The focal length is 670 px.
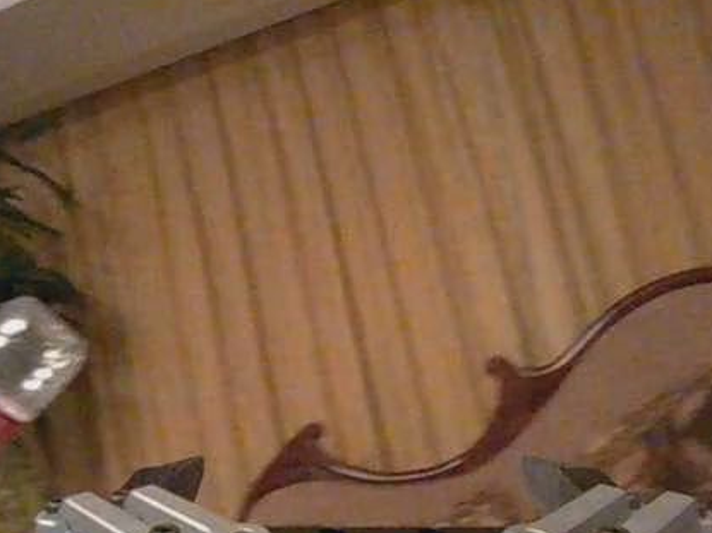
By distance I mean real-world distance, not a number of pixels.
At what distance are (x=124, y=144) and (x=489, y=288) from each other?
156.4cm

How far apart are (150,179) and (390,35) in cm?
108.1

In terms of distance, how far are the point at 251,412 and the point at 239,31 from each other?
1428mm

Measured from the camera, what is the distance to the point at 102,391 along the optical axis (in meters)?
2.660

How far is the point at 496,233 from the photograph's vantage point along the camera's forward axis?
232.4 cm

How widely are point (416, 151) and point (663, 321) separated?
1.073 metres

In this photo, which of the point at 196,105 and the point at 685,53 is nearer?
the point at 685,53

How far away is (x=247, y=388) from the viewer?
2529mm

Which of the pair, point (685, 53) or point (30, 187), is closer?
point (685, 53)

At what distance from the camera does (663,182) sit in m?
2.229

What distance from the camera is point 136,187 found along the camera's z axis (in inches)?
106.14

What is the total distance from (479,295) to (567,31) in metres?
0.941

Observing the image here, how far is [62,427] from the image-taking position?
269.1 cm

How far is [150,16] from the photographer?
7.302ft

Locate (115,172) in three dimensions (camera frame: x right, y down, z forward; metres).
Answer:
(-0.979, -0.383, 2.727)

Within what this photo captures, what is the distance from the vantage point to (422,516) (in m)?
1.650

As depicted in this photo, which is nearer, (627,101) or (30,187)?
(627,101)

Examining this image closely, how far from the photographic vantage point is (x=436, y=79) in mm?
2423

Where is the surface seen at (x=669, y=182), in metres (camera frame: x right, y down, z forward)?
(1.017, -0.270, 2.226)

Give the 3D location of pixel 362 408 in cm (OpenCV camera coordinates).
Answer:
(2.4, 52.0, 241.4)

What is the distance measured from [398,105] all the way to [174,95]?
910 millimetres
